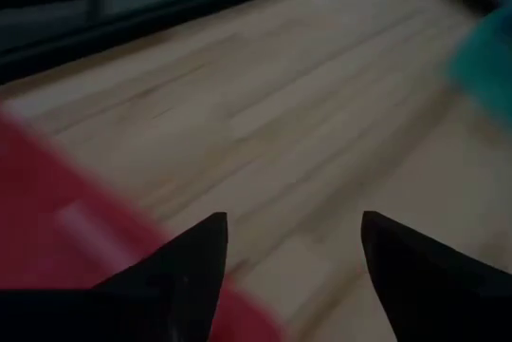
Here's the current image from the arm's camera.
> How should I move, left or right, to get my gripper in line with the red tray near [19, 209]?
left
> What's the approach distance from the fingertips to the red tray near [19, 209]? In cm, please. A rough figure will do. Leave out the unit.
10
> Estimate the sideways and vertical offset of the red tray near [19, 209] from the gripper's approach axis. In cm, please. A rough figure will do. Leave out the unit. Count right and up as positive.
[-19, -4]
